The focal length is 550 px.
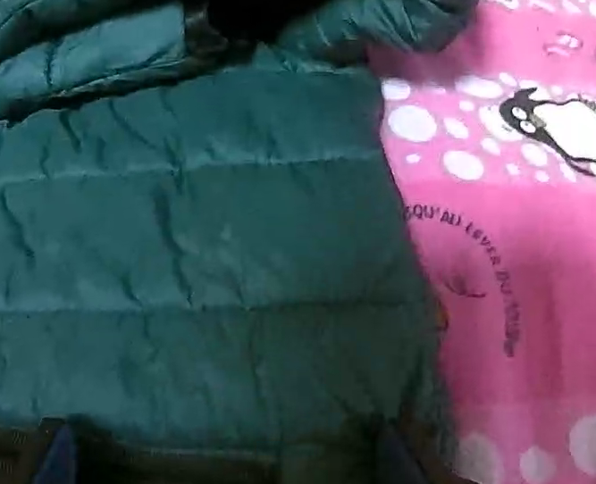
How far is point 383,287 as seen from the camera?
0.424ft

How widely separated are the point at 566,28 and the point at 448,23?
0.429 ft

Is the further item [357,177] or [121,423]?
[357,177]

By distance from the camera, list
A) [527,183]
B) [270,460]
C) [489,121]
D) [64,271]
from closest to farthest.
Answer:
[270,460], [64,271], [527,183], [489,121]

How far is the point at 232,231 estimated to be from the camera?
14.0cm

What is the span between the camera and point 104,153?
164 millimetres

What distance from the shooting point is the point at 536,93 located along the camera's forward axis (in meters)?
0.211

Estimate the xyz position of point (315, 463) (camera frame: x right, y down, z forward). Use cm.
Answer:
(0.4, 4.5, 10.7)

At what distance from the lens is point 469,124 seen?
19.5 centimetres

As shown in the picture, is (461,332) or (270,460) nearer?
(270,460)

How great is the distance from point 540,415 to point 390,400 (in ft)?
0.148

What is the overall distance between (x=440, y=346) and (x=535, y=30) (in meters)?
0.195

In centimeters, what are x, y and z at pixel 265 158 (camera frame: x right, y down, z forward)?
(-0.9, -2.4, 15.7)

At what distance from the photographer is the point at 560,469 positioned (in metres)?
0.116

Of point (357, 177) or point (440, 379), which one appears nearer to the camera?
point (440, 379)

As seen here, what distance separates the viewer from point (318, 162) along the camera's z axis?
0.156 m

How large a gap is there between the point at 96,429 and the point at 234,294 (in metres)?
0.045

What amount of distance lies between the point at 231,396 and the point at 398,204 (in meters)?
0.071

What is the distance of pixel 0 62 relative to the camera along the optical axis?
0.561ft

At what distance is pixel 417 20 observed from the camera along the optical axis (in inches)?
6.84

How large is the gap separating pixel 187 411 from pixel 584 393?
10.1 centimetres

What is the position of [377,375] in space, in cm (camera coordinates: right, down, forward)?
(1.7, 2.8, 11.5)

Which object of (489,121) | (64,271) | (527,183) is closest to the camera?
(64,271)
